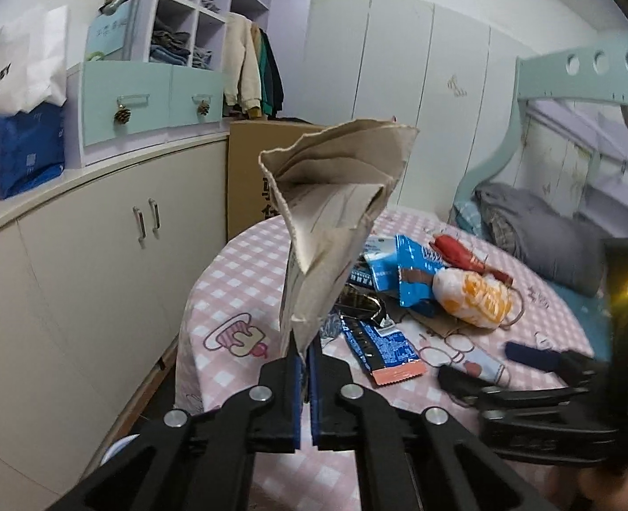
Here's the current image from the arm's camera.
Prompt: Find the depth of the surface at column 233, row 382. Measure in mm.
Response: about 173 millimetres

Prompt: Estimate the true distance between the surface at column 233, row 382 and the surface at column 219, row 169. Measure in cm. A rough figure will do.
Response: about 104 centimetres

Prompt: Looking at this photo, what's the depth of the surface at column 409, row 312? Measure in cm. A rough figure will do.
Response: about 27 centimetres

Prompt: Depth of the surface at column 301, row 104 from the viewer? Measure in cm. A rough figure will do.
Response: about 151 centimetres

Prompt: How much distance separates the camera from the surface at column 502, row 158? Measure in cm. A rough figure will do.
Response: about 140 centimetres

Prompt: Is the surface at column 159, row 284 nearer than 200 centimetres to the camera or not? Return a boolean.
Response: true

